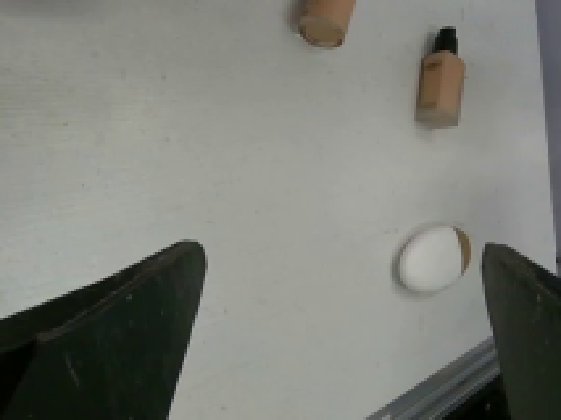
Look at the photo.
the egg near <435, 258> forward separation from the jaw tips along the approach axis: 0.186m
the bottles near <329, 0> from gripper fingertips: 0.279m
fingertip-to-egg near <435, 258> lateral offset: Right by 0.078m
